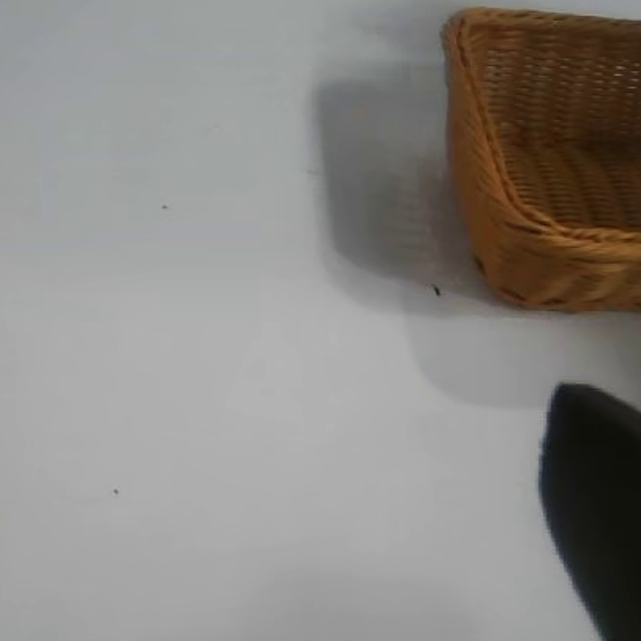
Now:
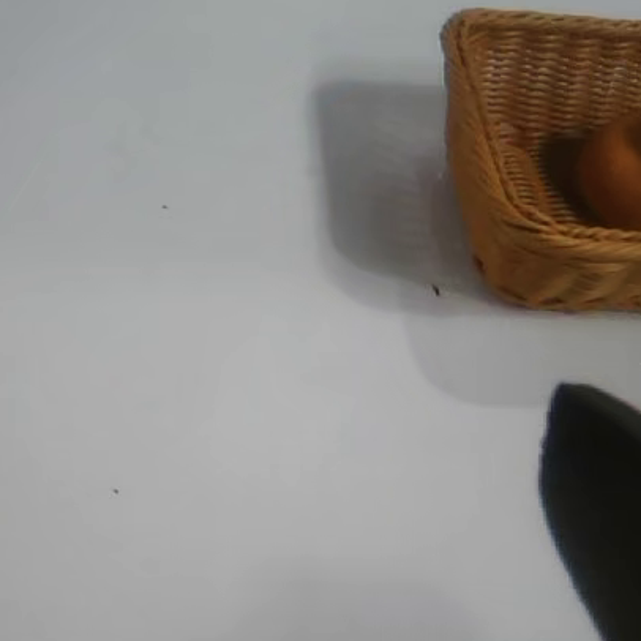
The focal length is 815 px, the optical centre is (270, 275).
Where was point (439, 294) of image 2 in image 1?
[440, 295]
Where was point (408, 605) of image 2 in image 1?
[407, 606]
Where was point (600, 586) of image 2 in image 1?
on the gripper
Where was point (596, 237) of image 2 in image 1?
[596, 238]
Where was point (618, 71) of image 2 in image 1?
[619, 71]
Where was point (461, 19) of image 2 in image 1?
[462, 19]
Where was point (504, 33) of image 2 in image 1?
[505, 33]
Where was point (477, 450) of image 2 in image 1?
[477, 451]
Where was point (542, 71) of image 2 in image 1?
[543, 71]
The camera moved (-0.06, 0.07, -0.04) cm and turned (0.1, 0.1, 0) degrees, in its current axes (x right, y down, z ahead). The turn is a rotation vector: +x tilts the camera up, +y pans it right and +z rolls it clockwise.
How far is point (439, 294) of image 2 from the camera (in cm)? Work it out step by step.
Match in image 1: (440, 295)
Lens distortion: small
With the camera's turn undone = (440, 295) rotated by (-0.1, -0.1, 0) degrees = (439, 296)
Disparity in y = 296 - 294 = 2 px, too small to triangulate
Depth by eye: about 47.4 cm
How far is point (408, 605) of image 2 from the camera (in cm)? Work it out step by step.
Match in image 1: (407, 606)
Lens distortion: small
With the camera's turn undone = (407, 606) rotated by (-0.1, -0.1, 0) degrees = (406, 608)
Disparity in y = 608 - 605 = 3 px, too small to triangulate
Depth by eye: about 36.3 cm
